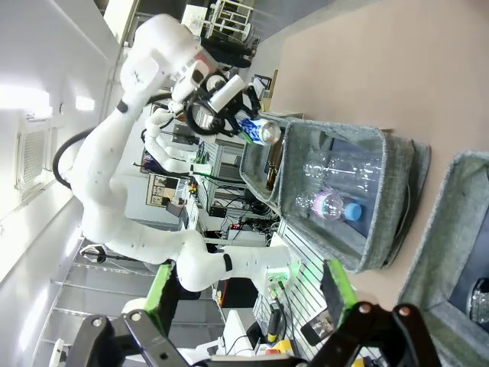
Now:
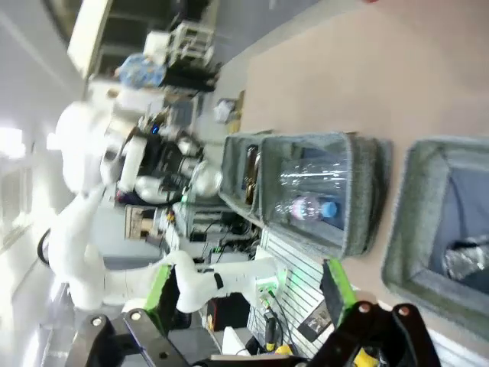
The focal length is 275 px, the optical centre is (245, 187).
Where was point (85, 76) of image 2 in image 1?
[121, 41]
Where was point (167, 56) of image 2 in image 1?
[204, 28]
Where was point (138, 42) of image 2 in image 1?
[175, 11]
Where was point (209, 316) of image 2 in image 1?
[219, 291]
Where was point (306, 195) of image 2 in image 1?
[330, 192]
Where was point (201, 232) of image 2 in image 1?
[221, 206]
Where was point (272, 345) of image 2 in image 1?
[274, 337]
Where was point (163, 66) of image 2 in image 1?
[199, 38]
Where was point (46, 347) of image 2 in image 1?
[54, 302]
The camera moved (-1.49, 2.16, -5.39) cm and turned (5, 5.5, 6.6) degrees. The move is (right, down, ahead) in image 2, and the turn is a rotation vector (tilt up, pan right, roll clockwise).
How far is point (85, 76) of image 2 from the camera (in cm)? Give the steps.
In image 1: (121, 41)
Lens distortion: too large to triangulate
Depth ≈ 475.2 cm
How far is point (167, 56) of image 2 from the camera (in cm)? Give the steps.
In image 1: (204, 28)
Lens distortion: too large to triangulate
Depth ≈ 457.7 cm
